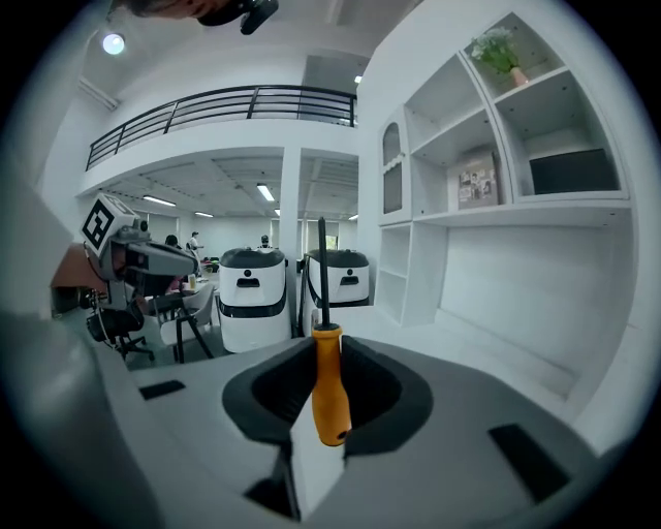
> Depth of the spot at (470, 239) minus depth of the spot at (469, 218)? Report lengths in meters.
by 0.132 m
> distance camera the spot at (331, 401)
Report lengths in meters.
0.094 m.
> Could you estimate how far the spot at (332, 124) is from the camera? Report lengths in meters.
Around 1.634 m.
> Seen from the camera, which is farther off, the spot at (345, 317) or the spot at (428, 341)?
The spot at (345, 317) is further.
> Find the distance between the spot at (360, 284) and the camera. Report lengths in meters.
About 1.274 m.
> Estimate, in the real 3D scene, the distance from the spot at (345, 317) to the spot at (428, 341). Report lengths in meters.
Around 0.410 m, point to point.
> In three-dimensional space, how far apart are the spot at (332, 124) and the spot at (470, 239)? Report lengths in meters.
About 2.102 m, straight-line.
